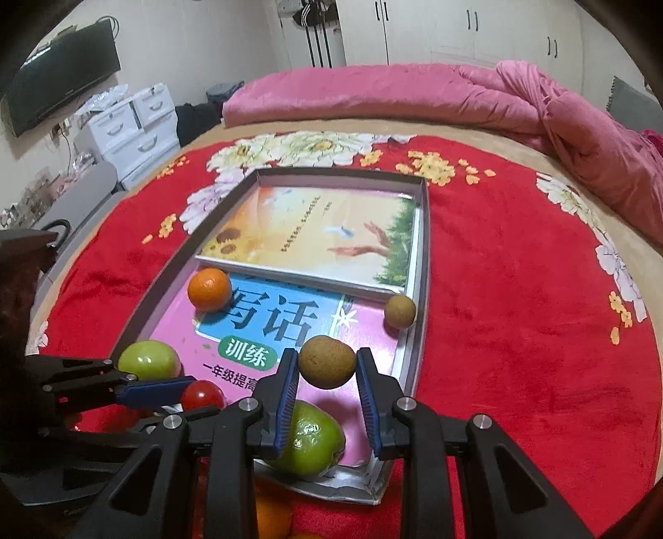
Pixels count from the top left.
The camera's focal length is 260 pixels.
What is the depth value of the spot at pixel (x=497, y=218)?
22.6 cm

I'd like to know the distance between the spot at pixel (x=371, y=455) and the spot at pixel (x=497, y=218).
25.7 cm

Looking at this photo, what's the depth of the spot at pixel (x=305, y=103)?
52.8 cm

